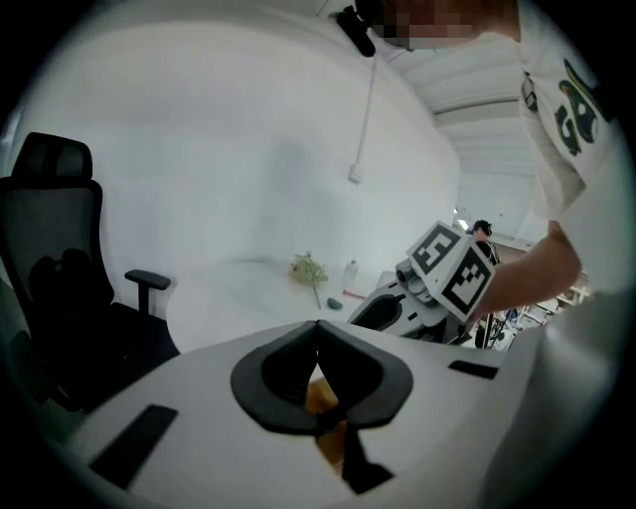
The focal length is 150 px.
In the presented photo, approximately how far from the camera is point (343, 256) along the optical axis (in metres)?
1.084

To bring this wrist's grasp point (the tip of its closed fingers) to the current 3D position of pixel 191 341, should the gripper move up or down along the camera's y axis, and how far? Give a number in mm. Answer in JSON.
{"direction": "down", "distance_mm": 198}

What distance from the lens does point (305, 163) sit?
822 millimetres

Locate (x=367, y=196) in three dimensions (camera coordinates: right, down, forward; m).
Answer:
(0.372, -0.430, 1.062)

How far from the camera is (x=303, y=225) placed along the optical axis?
89.5cm

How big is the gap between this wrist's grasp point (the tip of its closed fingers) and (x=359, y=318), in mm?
112

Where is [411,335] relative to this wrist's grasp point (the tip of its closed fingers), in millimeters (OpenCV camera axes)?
(85, 28, 14)

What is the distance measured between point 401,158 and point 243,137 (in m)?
1.306

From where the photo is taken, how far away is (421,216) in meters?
1.435

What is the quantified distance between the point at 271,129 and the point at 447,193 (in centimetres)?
233.5

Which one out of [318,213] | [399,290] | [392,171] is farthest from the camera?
[392,171]

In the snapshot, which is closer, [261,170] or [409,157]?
[261,170]

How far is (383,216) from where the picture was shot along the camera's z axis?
1173 mm

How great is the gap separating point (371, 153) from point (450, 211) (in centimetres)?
179.2

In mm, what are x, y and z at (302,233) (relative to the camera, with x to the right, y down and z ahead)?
(-94, -122, 903)

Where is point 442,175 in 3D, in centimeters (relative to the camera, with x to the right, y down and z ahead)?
(167.4, -104.6, 153.4)

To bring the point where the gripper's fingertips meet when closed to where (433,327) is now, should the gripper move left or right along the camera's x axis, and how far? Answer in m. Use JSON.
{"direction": "right", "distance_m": 0.102}

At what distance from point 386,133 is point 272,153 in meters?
0.998

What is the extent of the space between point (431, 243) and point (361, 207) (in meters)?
0.987

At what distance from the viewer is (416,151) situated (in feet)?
4.011

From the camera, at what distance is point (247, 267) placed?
760 mm

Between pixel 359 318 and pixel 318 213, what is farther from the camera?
pixel 318 213

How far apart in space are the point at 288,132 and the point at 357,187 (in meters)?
0.581

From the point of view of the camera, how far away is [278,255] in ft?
2.848

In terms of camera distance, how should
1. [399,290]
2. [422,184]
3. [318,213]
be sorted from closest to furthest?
[399,290] < [318,213] < [422,184]

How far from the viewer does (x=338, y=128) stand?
849mm

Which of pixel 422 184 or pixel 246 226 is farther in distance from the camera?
pixel 422 184
